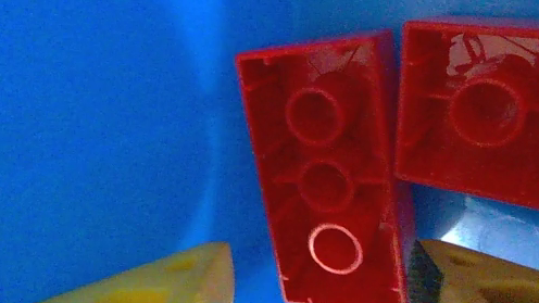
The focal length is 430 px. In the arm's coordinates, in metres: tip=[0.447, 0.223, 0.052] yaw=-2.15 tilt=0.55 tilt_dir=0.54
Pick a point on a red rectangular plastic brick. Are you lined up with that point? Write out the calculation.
Red rectangular plastic brick: pixel (321, 99)
Where the gripper would land: (341, 242)
Offset right in the picture ≈ -0.008 m
Offset up in the picture ≈ 0.033 m
Picture right, in the arm's axes = (cos(yaw), sin(yaw)) = (cos(-2.15), sin(-2.15)) = (-0.547, -0.837)
Picture up, in the arm's axes = (-sin(yaw), cos(yaw)) = (0.837, -0.547)
Move = offset right × picture right + offset up × picture up = -0.008 × (-0.547, -0.837) + 0.033 × (0.837, -0.547) = (0.032, -0.011) m
Target = tip + move = (0.447, 0.223) + (0.032, -0.011) = (0.479, 0.212) m
Distance to move = √(0.032² + (-0.011)²) = 0.034 m
Lined up (within 0.02 m)? 0.034 ≥ 0.02, so no
